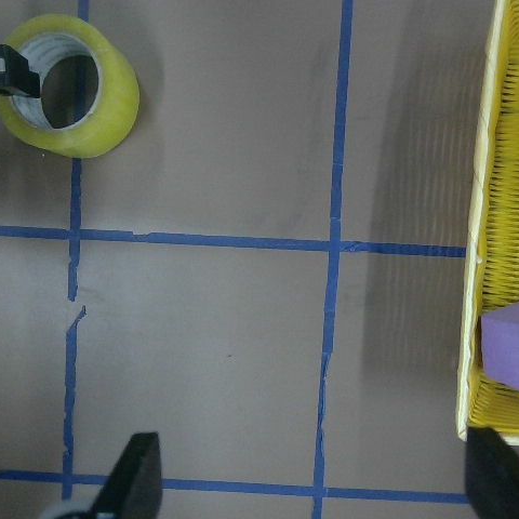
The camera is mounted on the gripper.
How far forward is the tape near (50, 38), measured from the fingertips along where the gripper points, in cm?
It's 28.1 centimetres.

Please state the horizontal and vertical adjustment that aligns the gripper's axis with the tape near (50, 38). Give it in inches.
Move 7.9 inches left and 8.5 inches up.

